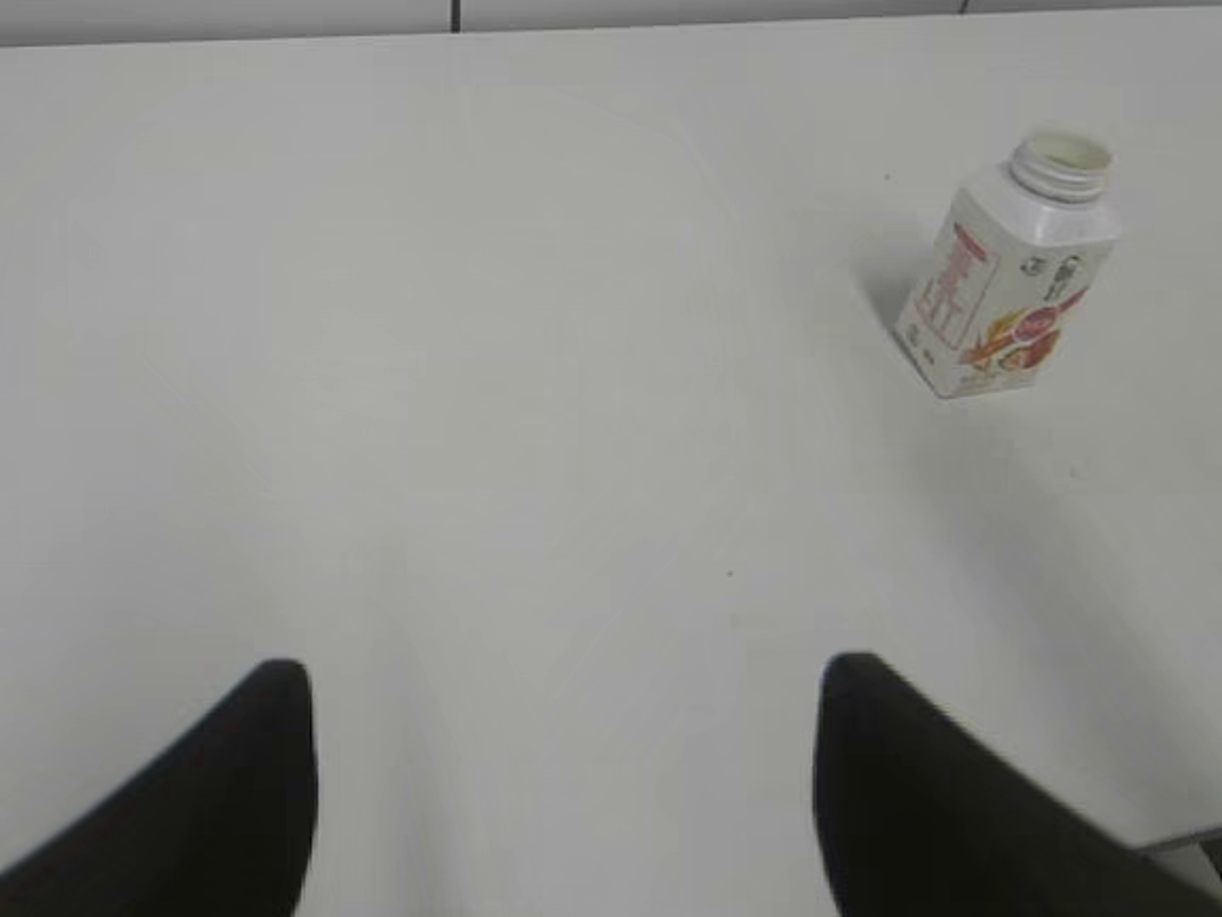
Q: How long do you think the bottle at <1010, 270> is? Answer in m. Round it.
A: 0.12 m.
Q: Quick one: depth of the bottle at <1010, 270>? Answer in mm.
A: 414 mm.
